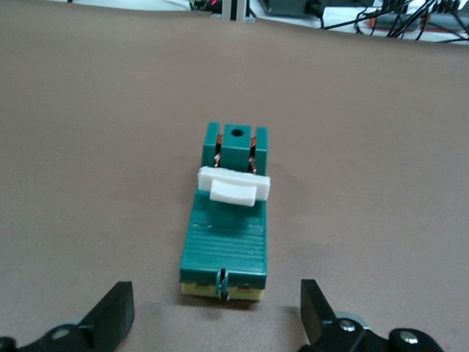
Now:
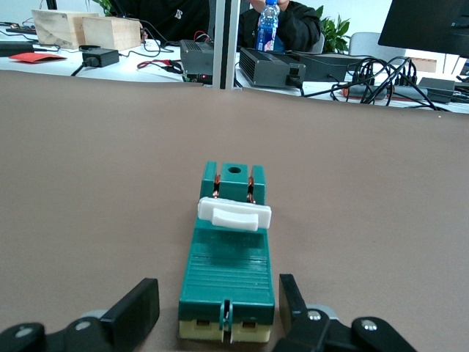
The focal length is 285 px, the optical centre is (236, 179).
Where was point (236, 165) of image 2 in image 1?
[239, 126]
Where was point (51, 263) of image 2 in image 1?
[64, 220]
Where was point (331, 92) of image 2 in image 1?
[356, 22]
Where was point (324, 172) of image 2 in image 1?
[334, 125]
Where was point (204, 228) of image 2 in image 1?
[204, 195]
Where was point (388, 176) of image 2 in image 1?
[402, 130]
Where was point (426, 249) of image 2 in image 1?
[427, 213]
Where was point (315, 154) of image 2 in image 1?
[327, 103]
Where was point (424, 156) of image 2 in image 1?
[447, 106]
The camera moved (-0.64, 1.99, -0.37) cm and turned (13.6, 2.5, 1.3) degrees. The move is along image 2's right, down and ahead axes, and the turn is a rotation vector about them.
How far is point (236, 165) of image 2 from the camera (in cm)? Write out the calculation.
Match in image 1: (239, 126)
Lens distortion: small
With the camera's turn undone = (239, 126) rotated by (-13.6, -2.5, -1.3) degrees = (226, 194)
Parallax in y = 194 - 165 = 29 px
Pixels from centre = 194 - 179 = 15 px
Depth = (focal length * move down - pixels from centre * move ahead) / parallax = (285 * 1.99 - 15 * (-0.37)) / 29 = (567.15 - (-5.55)) / 29 = 572.7 / 29 = 19.7 cm
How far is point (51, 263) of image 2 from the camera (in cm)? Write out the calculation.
Match in image 1: (64, 220)
Lens distortion: small
With the camera's turn undone = (64, 220) rotated by (-13.6, -2.5, -1.3) degrees = (36, 300)
Parallax in y = 300 - 263 = 37 px
Pixels from centre = 300 - 179 = 121 px
Depth = (focal length * move down - pixels from centre * move ahead) / parallax = (285 * 1.99 - 121 * (-0.37)) / 37 = (567.15 - (-44.77)) / 37 = 611.92 / 37 = 16.5 cm
